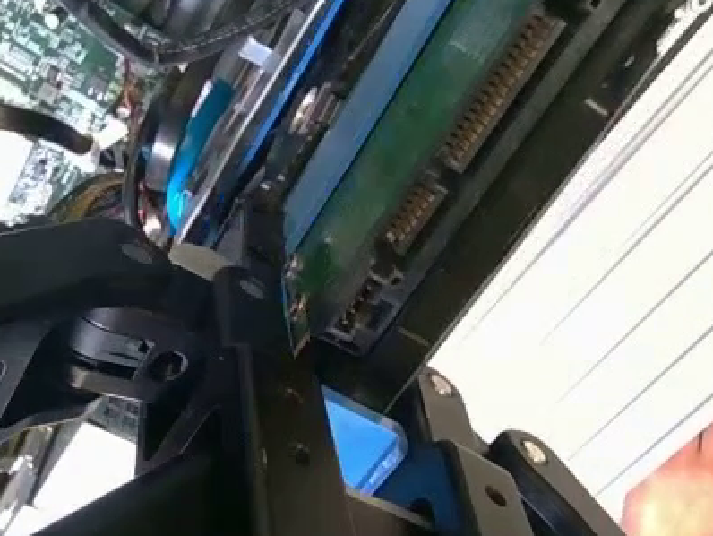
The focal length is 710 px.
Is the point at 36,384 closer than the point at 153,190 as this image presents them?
Yes

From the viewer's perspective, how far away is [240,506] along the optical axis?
0.072 meters

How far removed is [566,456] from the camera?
461mm

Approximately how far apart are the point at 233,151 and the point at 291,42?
0.107 feet

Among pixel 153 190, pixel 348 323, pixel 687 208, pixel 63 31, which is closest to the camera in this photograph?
pixel 348 323

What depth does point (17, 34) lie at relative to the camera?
289 mm

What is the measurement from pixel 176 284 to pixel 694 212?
0.346m

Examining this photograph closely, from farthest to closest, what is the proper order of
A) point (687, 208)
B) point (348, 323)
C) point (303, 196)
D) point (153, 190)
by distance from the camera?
point (687, 208)
point (153, 190)
point (303, 196)
point (348, 323)

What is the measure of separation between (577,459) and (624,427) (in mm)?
35

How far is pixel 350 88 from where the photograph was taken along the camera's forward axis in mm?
149

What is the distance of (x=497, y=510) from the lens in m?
0.092

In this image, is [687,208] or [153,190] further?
[687,208]

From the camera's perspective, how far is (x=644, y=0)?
0.095 metres

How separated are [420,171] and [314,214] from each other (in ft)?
0.108

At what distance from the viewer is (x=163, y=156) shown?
0.727 feet

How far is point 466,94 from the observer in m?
0.106

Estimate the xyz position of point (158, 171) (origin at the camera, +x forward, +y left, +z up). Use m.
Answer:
(0.227, 0.065, 0.031)

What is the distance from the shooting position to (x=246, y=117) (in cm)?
19.8

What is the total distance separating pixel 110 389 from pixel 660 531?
552 millimetres

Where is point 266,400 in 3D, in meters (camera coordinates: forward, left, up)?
(0.086, 0.011, -0.016)

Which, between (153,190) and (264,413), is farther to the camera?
(153,190)

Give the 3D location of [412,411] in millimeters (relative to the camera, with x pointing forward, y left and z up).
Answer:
(116, -9, -23)

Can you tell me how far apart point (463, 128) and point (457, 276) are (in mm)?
22
